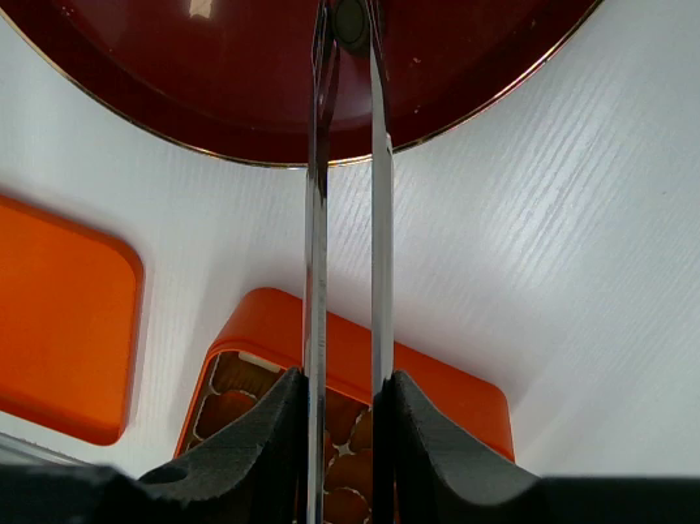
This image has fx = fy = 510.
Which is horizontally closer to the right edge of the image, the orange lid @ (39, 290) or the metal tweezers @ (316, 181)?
The metal tweezers
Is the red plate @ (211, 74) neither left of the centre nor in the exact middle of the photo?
No
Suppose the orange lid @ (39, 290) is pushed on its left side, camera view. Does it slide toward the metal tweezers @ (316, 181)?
Yes
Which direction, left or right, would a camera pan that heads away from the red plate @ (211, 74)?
Right
